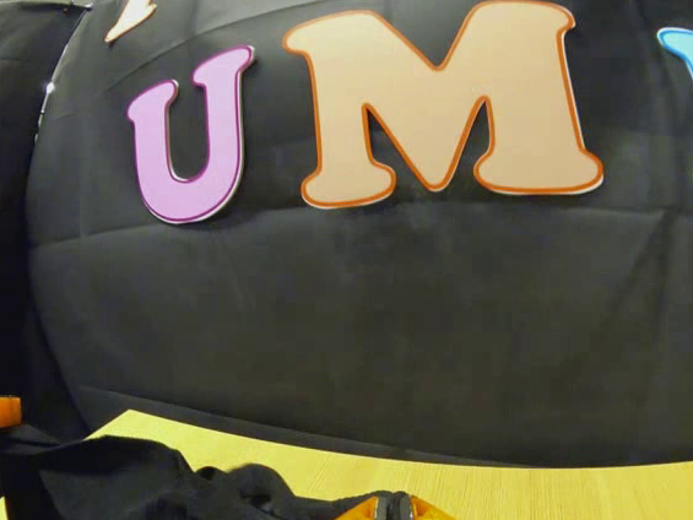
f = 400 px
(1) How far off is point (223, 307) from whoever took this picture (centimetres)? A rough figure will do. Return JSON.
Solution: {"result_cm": 59}
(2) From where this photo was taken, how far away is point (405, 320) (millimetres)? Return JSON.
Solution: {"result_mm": 482}
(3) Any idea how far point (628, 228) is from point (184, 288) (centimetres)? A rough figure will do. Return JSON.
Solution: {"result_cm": 62}
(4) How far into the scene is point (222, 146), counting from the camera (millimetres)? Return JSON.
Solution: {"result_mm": 560}
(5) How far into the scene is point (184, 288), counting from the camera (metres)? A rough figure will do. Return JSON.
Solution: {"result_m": 0.61}
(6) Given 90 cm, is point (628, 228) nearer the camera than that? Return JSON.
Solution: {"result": true}
